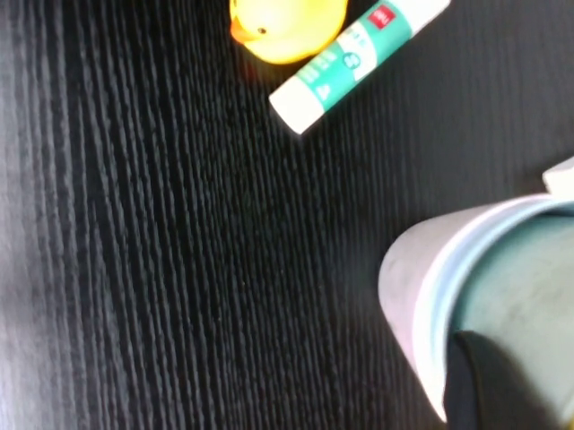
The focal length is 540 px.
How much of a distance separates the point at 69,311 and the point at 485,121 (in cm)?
21.6

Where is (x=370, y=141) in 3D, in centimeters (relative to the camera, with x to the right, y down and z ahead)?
(4.3, -3.8, 25.8)

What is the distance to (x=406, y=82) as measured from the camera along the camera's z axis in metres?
0.257

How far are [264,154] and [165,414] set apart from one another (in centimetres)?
13.2

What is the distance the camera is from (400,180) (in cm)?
26.0

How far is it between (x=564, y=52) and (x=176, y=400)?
0.249 m

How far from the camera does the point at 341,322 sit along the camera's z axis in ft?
0.856

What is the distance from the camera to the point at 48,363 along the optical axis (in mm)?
257

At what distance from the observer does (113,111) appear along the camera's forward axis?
0.252 meters

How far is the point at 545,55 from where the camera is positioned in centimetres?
26.0

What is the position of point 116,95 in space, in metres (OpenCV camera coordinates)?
(-0.076, -0.058, 0.252)

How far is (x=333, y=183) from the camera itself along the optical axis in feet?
0.846

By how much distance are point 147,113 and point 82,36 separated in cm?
4.5

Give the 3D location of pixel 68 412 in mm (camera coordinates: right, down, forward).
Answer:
(-100, 91, 259)

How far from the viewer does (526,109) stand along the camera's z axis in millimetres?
261

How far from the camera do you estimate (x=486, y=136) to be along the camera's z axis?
260 millimetres

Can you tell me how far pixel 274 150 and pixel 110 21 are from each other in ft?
0.313

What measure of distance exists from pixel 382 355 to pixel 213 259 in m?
0.094
